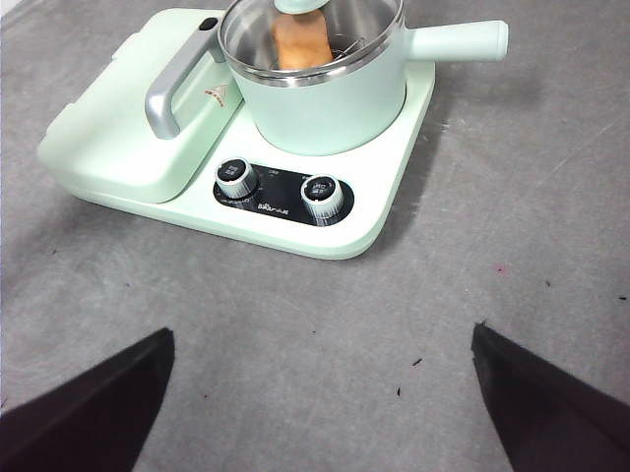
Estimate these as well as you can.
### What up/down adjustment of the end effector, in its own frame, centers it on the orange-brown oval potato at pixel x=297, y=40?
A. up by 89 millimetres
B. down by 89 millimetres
A

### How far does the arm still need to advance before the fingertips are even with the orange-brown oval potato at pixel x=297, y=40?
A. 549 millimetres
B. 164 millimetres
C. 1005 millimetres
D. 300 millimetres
D

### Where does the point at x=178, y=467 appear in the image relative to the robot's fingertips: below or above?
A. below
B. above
A

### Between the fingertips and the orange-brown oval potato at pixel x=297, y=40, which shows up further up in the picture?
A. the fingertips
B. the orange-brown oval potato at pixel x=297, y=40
B

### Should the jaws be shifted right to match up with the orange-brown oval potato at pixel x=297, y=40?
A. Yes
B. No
B

